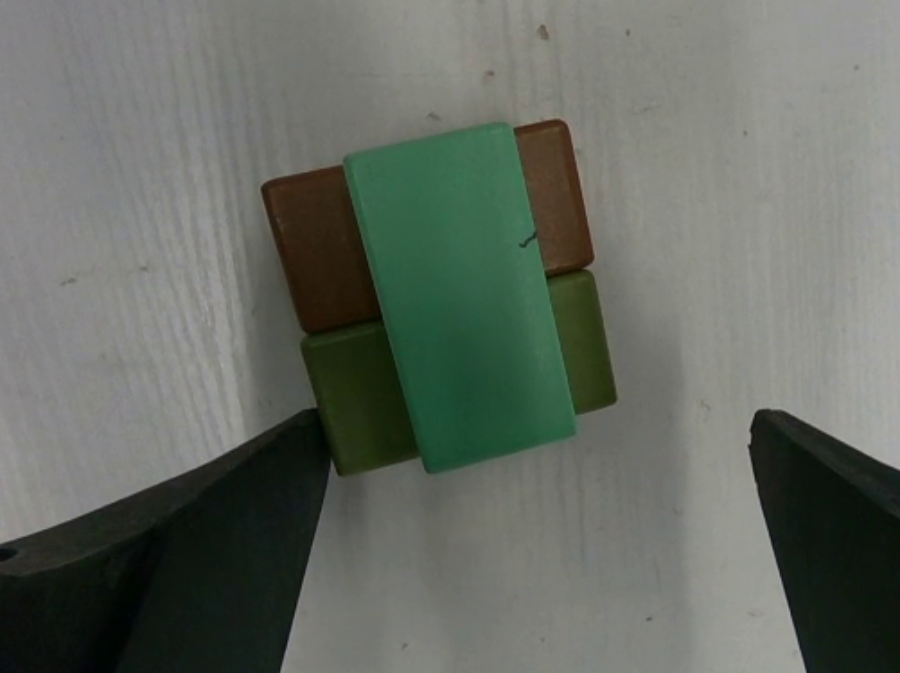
1. If the right half of the photo were blacked out, could you still see the brown block at (309,205)?
Yes.
2. If the photo were flipped vertically, which side would the brown block at (309,205) be on, left or right?
Left.
